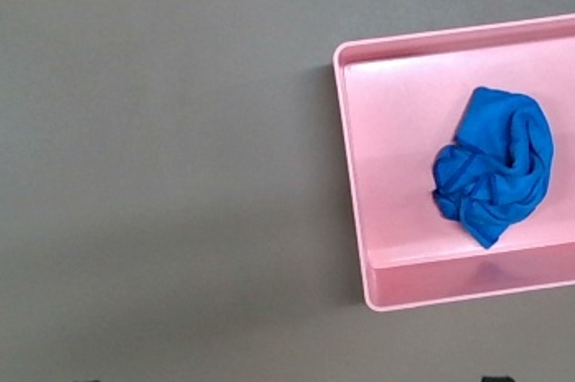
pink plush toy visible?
No.

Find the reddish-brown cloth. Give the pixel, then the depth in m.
Not in this picture.

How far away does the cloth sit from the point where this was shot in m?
0.620 meters.

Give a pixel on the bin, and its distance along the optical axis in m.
column 529, row 285, 0.585 meters

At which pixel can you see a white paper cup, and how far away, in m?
Not visible.

